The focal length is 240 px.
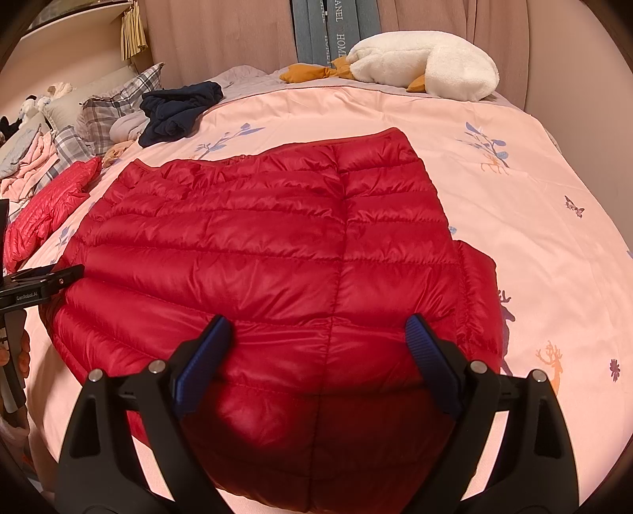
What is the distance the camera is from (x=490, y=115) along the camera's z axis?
440 millimetres

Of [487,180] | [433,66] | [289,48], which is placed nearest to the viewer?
[487,180]

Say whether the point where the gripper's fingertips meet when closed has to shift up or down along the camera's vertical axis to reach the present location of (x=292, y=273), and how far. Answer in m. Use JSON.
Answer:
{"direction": "up", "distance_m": 0.026}

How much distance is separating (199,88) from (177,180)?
62.7 centimetres

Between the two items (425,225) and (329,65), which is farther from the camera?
(329,65)

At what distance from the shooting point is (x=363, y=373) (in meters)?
0.096

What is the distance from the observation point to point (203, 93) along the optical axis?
1.921 ft

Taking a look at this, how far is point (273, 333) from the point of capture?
111 millimetres

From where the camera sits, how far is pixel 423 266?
0.122 metres

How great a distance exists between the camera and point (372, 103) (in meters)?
0.514

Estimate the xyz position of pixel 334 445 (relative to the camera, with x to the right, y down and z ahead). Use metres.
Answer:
(0.007, 0.080, 0.076)

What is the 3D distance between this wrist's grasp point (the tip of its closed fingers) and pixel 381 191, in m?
0.101

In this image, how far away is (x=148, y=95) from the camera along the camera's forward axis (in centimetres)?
56.9

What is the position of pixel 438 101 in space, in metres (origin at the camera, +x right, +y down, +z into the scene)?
(0.309, -0.382, 0.479)

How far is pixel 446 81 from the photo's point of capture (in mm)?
460

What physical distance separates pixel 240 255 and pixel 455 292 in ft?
0.389

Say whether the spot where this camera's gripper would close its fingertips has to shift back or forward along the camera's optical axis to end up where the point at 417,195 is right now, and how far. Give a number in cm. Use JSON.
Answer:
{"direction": "forward", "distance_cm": 3.1}

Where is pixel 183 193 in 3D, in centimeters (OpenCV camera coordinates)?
(-12.2, -5.3, 19.4)

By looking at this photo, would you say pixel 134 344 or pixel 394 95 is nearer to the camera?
pixel 134 344

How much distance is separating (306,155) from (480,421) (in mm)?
212

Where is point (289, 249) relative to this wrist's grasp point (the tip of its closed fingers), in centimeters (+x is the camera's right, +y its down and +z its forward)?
(-1.6, -3.8, 0.1)

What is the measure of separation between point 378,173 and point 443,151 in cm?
27.3

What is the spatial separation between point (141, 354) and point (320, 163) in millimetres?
190

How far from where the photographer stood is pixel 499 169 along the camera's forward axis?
31.3 centimetres

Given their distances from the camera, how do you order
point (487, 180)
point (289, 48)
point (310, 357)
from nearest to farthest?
point (310, 357)
point (487, 180)
point (289, 48)

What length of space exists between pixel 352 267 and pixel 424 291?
4.0 centimetres
